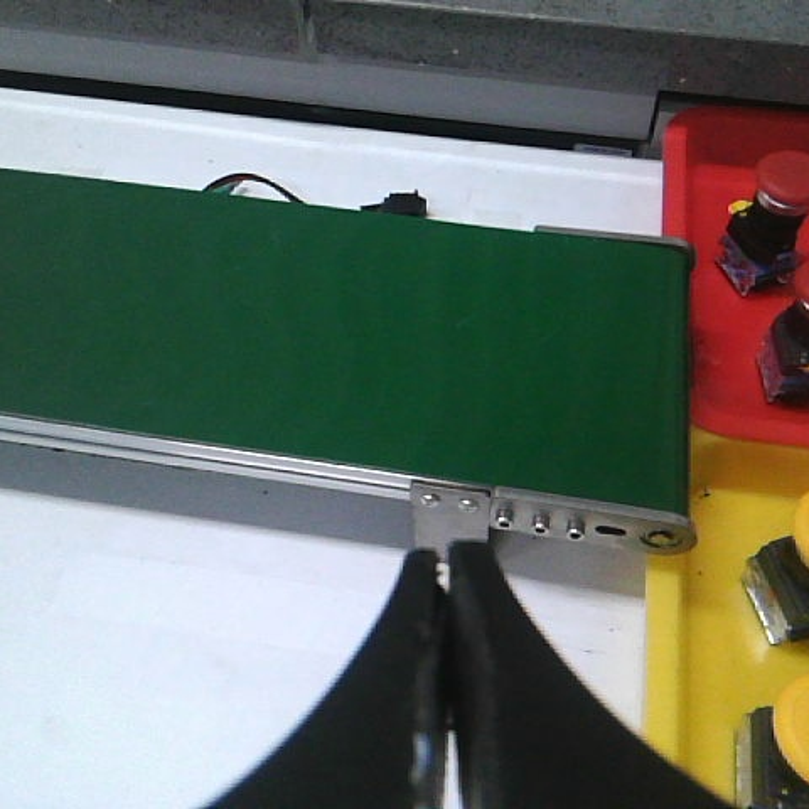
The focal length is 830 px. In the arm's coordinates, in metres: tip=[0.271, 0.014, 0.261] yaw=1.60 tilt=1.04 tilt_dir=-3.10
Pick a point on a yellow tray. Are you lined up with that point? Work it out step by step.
Yellow tray: at (712, 664)
Where the gripper would land if it went straight down: below the image
Gap right in the image ≈ 0.100 m
Gap up in the image ≈ 0.081 m
Image right, in the arm's axes = (cos(yaw), sin(yaw)) = (cos(1.60), sin(1.60)) = (-0.029, 1.000)
Image up, in the arm's axes = (-sin(yaw), cos(yaw)) = (-1.000, -0.029)
Move = gap right · image right + gap up · image up = 0.100 · (-0.029, 1.000) + 0.081 · (-1.000, -0.029) = (-0.084, 0.098) m
Goal = tip + move = (0.271, 0.014) + (-0.084, 0.098) = (0.187, 0.112) m
Length of the move = √((-0.084)² + 0.098²) = 0.129 m
Lined up (within 0.02 m)? 0.129 ≥ 0.02, so no
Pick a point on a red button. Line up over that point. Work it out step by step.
Red button: at (791, 177)
Where the gripper would land if it went straight down: below the image
Gap right in the image ≈ 0.168 m
Gap up in the image ≈ 0.296 m
Image right, in the arm's axes = (cos(yaw), sin(yaw)) = (cos(1.60), sin(1.60)) = (-0.029, 1.000)
Image up, in the arm's axes = (-sin(yaw), cos(yaw)) = (-1.000, -0.029)
Move = gap right · image right + gap up · image up = 0.168 · (-0.029, 1.000) + 0.296 · (-1.000, -0.029) = (-0.301, 0.159) m
Goal = tip + move = (0.271, 0.014) + (-0.301, 0.159) = (-0.030, 0.173) m
Length of the move = √((-0.301)² + 0.159²) = 0.340 m
Already lined up (within 0.02 m)? 0.340 ≥ 0.02, so no
